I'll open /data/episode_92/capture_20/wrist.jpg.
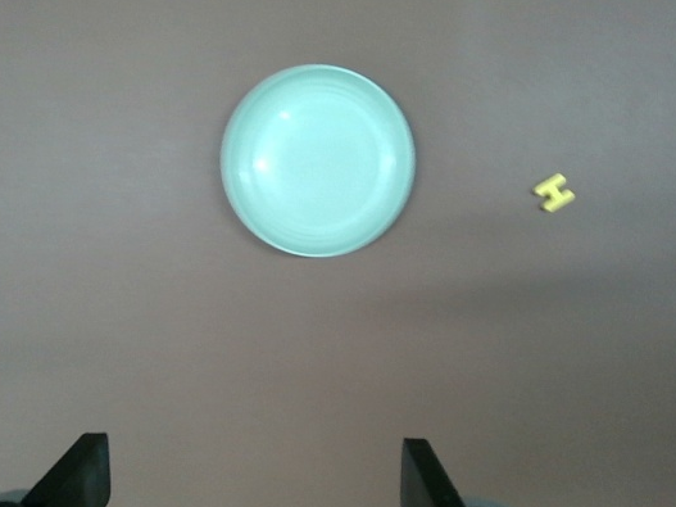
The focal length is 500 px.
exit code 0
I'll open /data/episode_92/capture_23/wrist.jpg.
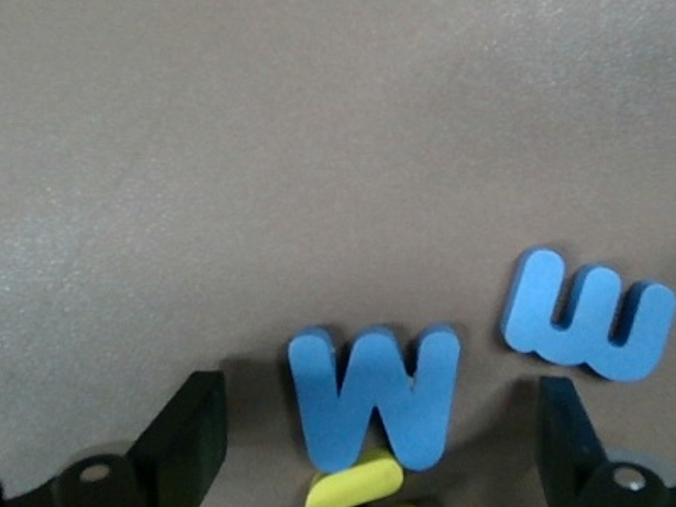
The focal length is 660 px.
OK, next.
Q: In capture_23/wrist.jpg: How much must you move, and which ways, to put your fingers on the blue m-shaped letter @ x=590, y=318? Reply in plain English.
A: The arm brings its fingertips to the blue m-shaped letter @ x=590, y=318 by translating the gripper 4.9 cm to the right, 3.0 cm up and 1.2 cm back.
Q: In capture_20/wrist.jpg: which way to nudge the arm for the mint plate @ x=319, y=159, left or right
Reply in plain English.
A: Relative to the end effector, the mint plate @ x=319, y=159 falls on the right.
